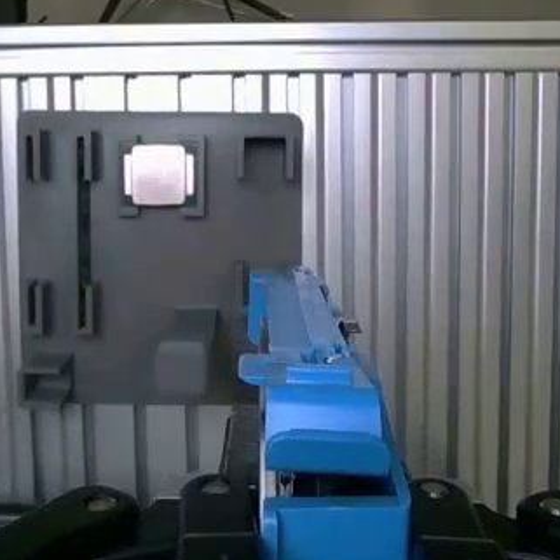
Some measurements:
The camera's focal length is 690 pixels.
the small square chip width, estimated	5.1 cm
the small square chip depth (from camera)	49.0 cm
